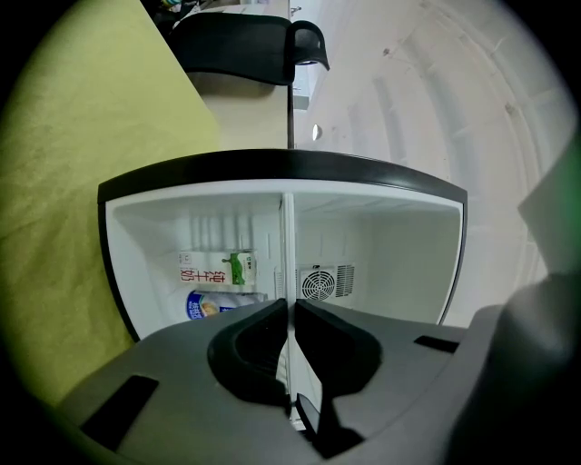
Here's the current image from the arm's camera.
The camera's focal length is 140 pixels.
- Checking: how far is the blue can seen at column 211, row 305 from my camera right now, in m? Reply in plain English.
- The camera depth at the blue can seen at column 211, row 305 is 0.176 m.
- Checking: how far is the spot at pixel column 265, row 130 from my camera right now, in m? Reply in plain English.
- The camera depth at the spot at pixel column 265, row 130 is 0.439 m.
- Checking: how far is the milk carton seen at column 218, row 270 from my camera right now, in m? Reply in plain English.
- The camera depth at the milk carton seen at column 218, row 270 is 0.177 m.
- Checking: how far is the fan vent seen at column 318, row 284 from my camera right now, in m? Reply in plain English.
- The camera depth at the fan vent seen at column 318, row 284 is 0.311 m.
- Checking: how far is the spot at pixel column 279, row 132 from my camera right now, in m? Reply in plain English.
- The camera depth at the spot at pixel column 279, row 132 is 0.449 m.
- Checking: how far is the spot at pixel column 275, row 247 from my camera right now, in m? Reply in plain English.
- The camera depth at the spot at pixel column 275, row 247 is 0.292 m.
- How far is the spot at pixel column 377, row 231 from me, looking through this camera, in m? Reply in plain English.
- Looking through the camera, the spot at pixel column 377, row 231 is about 0.302 m away.
